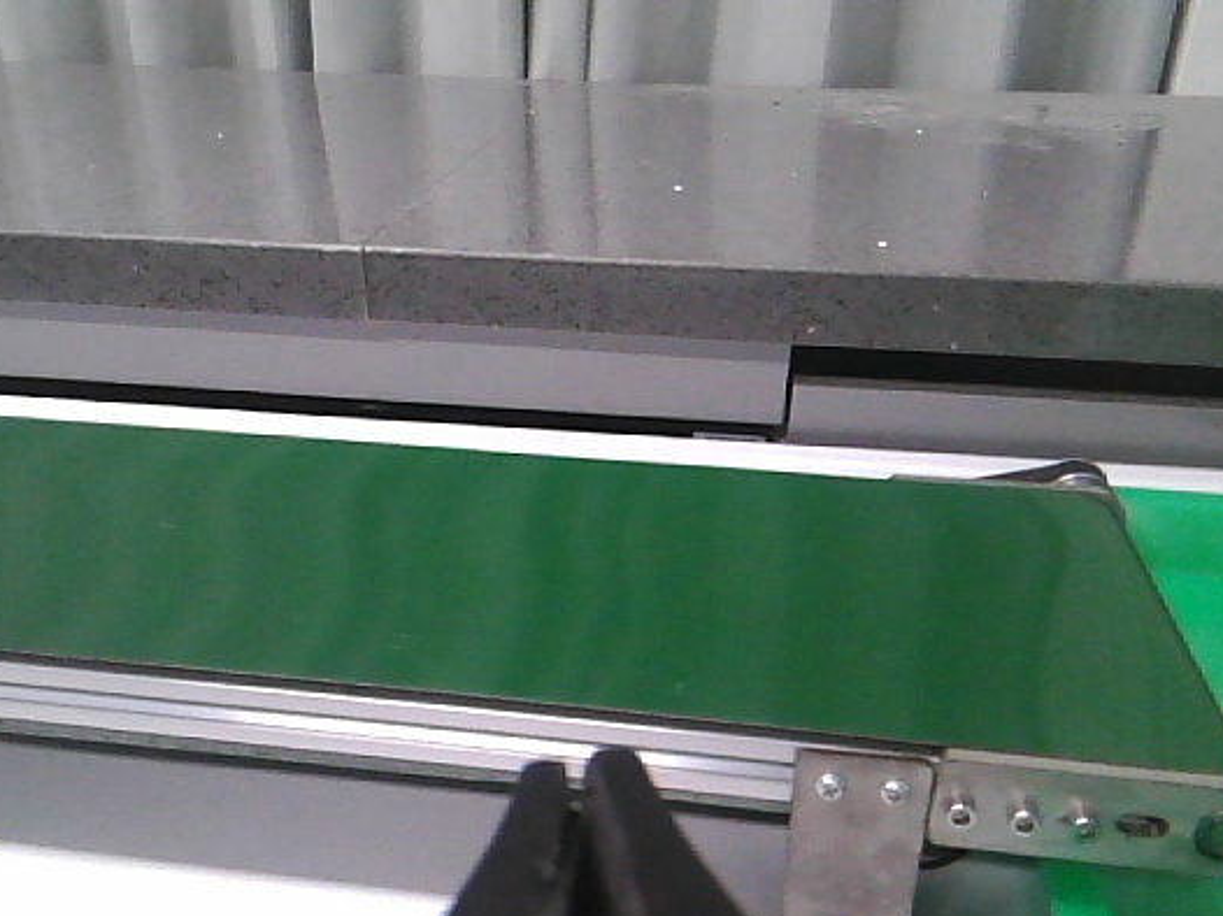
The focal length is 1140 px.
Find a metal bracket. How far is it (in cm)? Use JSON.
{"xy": [861, 849], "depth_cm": 29.8}
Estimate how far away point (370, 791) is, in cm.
37.2
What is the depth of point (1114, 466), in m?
0.587
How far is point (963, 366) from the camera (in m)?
0.590
